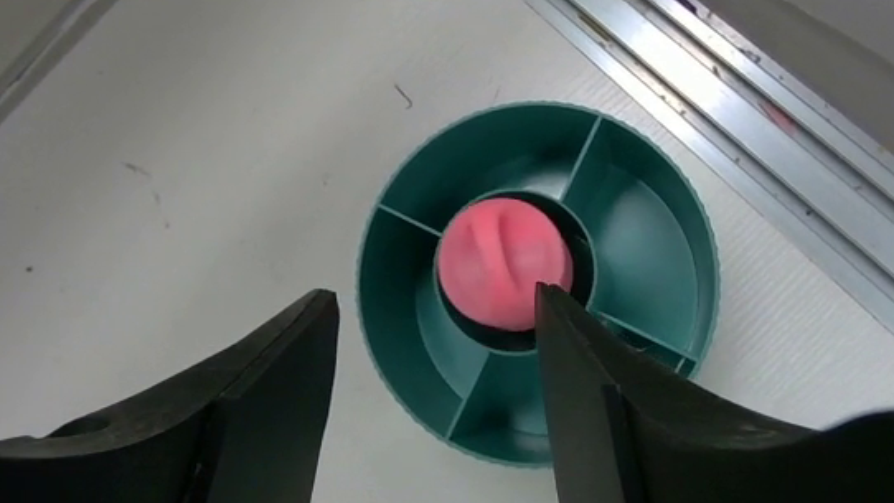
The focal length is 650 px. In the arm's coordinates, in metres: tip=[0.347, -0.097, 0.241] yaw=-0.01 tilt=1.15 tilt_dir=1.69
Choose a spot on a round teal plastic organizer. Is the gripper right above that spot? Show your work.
Round teal plastic organizer: at (654, 230)
Spot straight below the gripper: (500, 324)
Error right in the picture ≈ 0.047 m
Error up in the picture ≈ 0.052 m
Picture right, in the arm's axes = (cos(yaw), sin(yaw)) = (cos(-0.01), sin(-0.01)) = (1.000, -0.010)
Picture up, in the arm's axes = (-sin(yaw), cos(yaw)) = (0.010, 1.000)
Move = error right × picture right + error up × picture up = 0.047 × (1.000, -0.010) + 0.052 × (0.010, 1.000) = (0.048, 0.052) m
Target = tip + move = (0.347, -0.097) + (0.048, 0.052) = (0.395, -0.045) m
Distance to move = √(0.048² + 0.052²) = 0.071 m
Lined up (within 0.02 m)? 0.071 ≥ 0.02, so no
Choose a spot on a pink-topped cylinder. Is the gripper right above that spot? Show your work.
Pink-topped cylinder: at (500, 263)
Spot straight below the gripper: (500, 324)
Error right in the picture ≈ 0.002 m
Error up in the picture ≈ 0.018 m
Picture right, in the arm's axes = (cos(yaw), sin(yaw)) = (cos(-0.01), sin(-0.01)) = (1.000, -0.010)
Picture up, in the arm's axes = (-sin(yaw), cos(yaw)) = (0.010, 1.000)
Move = error right × picture right + error up × picture up = 0.002 × (1.000, -0.010) + 0.018 × (0.010, 1.000) = (0.002, 0.018) m
Target = tip + move = (0.347, -0.097) + (0.002, 0.018) = (0.349, -0.079) m
Distance to move = √(0.002² + 0.018²) = 0.018 m
Lined up (within 0.02 m)? 0.018 < 0.02, so yes
